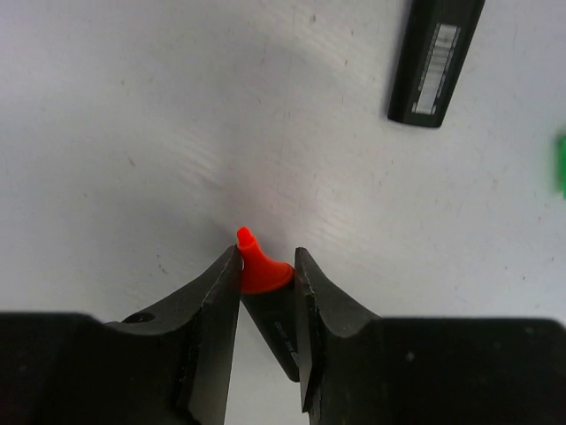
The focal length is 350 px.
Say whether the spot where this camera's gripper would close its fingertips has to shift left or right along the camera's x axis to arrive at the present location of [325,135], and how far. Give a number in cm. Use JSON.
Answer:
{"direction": "right", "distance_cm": 2.6}

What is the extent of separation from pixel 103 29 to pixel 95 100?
0.03 metres

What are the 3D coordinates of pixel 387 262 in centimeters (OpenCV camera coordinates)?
(5.6, 2.4, 18.4)

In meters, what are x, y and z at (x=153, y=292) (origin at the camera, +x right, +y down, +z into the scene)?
(-0.069, 0.040, 0.185)

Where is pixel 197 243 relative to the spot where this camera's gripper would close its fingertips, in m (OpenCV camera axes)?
(-0.037, -0.003, 0.025)

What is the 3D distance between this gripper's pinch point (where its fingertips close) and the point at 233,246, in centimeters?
1.6

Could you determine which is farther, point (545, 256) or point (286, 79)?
point (545, 256)

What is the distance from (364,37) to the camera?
5.57 inches

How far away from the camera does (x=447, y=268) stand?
187 millimetres

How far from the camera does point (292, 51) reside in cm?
14.2

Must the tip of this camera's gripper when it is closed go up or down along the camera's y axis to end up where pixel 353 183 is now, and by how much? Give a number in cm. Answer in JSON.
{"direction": "up", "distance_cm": 3.3}

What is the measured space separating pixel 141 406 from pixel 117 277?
0.14 meters

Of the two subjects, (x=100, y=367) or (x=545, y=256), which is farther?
(x=545, y=256)

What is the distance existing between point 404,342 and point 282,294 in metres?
0.12

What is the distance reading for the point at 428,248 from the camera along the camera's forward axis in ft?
0.60

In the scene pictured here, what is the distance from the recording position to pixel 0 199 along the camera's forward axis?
161 millimetres

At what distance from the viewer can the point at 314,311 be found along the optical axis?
0.08 meters

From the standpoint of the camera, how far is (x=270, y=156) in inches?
6.26

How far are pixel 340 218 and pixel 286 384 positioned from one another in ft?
0.38

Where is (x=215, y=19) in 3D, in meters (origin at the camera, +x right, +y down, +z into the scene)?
(-0.027, -0.079, 0.137)

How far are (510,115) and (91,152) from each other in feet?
0.63

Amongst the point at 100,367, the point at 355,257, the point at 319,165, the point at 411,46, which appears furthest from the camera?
the point at 355,257

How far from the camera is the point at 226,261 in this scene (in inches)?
4.91

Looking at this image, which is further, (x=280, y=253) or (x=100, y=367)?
(x=280, y=253)

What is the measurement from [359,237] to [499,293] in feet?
0.30

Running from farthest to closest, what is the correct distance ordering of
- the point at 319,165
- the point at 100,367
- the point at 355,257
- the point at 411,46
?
the point at 355,257 → the point at 319,165 → the point at 411,46 → the point at 100,367

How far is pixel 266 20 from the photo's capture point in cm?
13.8
